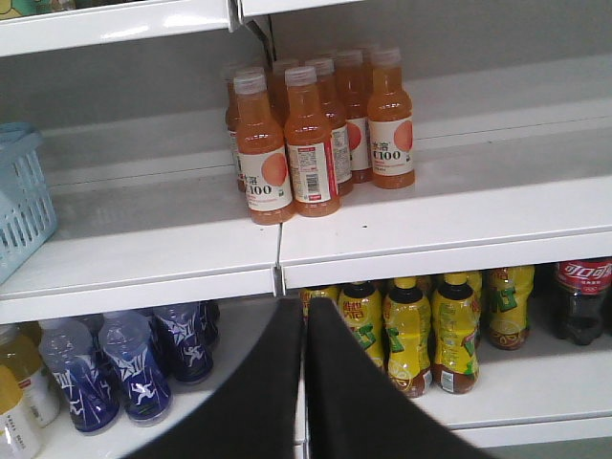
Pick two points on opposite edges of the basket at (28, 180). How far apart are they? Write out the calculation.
Actual size ≈ 18.7 cm
Edge pixels: (28, 123), (28, 257)
Size in the image = 257 - 123 = 134 px
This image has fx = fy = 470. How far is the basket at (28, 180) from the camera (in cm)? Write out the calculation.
Depth = focal length · actual size / size in the image = 470 · 18.7 / 134 = 65.6 cm
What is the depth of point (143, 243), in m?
0.658
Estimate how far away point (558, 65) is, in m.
0.791
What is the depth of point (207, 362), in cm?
82.3
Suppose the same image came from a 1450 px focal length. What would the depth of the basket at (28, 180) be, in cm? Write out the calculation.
Depth = focal length · actual size / size in the image = 1450 · 18.7 / 134 = 202.4 cm
